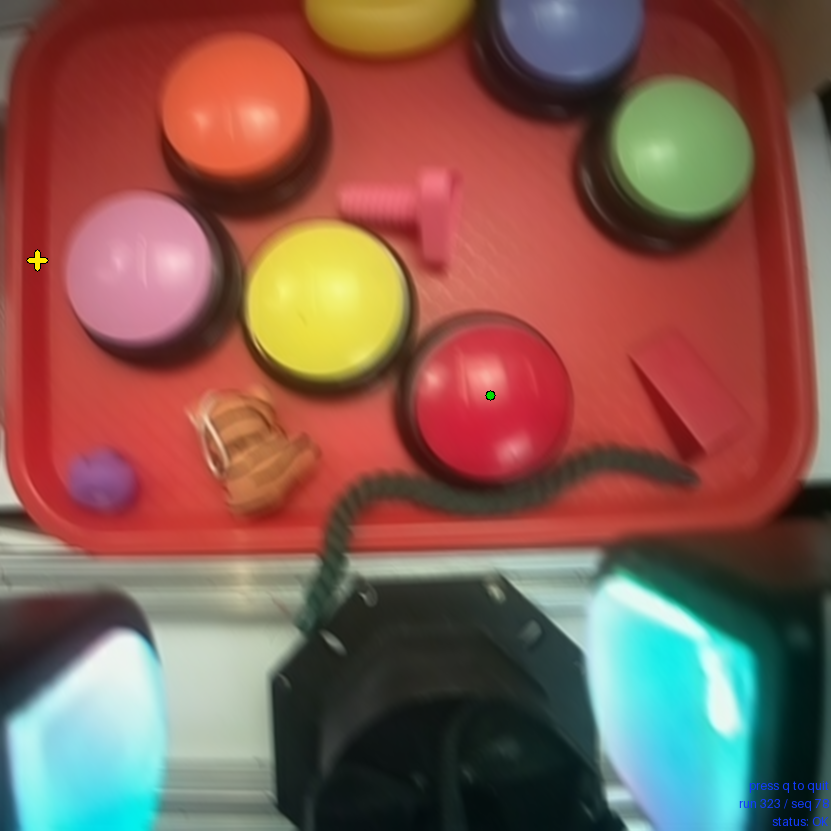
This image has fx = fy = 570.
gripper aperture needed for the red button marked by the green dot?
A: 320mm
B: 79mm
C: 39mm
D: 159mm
B
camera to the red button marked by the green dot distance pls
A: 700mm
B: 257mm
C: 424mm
B
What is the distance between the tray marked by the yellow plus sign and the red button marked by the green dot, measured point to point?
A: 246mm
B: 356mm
A
